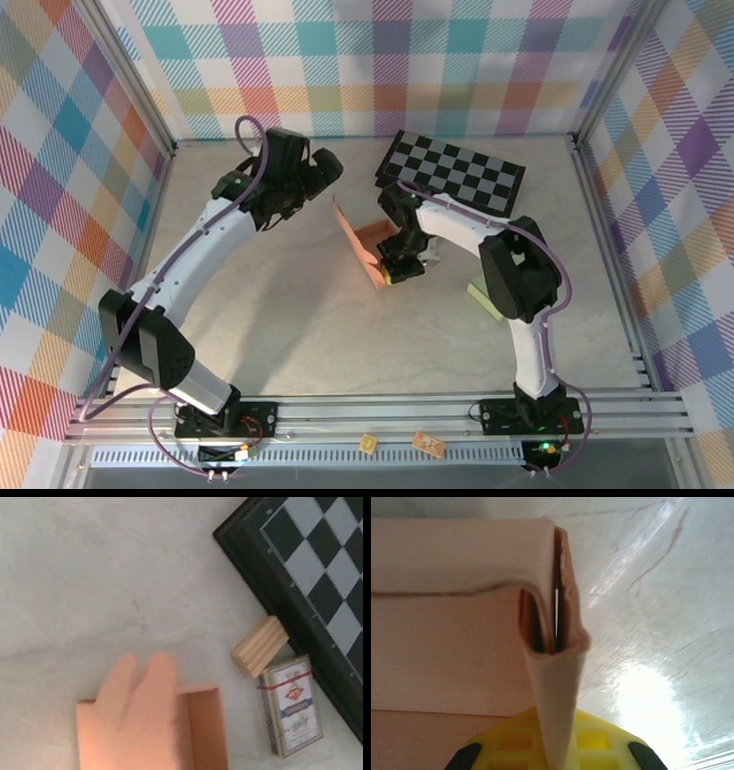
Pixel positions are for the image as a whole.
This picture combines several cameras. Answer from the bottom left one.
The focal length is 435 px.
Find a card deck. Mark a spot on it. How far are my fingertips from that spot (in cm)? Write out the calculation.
Where the fingertips would meet: at (202, 763), depth ≈ 9.3 cm
Card deck: at (291, 705), depth ≈ 41.7 cm
Ahead = object depth − fingertip depth = 41.7 − 9.3 = 32.4 cm
Right of the fingertips ≈ 8.8 cm
Down from the fingertips ≈ 6.7 cm
Distance = √(ahead² + right² + down²) = √(32.4² + 8.8² + 6.7²) = 34.2 cm
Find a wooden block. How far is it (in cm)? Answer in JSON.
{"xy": [260, 645], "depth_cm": 40.7}
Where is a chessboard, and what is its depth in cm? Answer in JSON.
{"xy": [349, 586], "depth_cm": 44.9}
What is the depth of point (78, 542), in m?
0.33
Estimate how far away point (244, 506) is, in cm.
42.3
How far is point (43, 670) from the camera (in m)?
0.31
